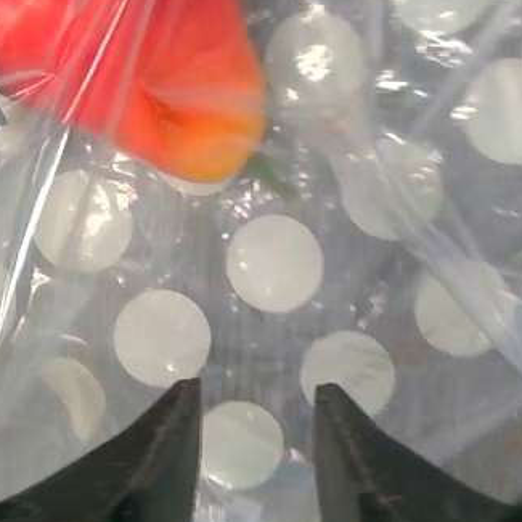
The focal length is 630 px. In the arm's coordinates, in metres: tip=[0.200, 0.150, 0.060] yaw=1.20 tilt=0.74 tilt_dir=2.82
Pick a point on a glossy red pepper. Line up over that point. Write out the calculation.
Glossy red pepper: pixel (114, 31)
Spot straight below the gripper: (265, 355)
Gap right in the image ≈ -0.035 m
Gap up in the image ≈ 0.088 m
Image right, in the arm's axes = (cos(yaw), sin(yaw)) = (cos(1.20), sin(1.20)) = (0.362, 0.932)
Image up, in the arm's axes = (-sin(yaw), cos(yaw)) = (-0.932, 0.362)
Move = gap right × image right + gap up × image up = -0.035 × (0.362, 0.932) + 0.088 × (-0.932, 0.362) = (-0.095, -0.001) m
Goal = tip + move = (0.200, 0.150) + (-0.095, -0.001) = (0.105, 0.149) m
Length of the move = √((-0.095)² + (-0.001)²) = 0.095 m
Lined up already (within 0.02 m)? 0.095 ≥ 0.02, so no
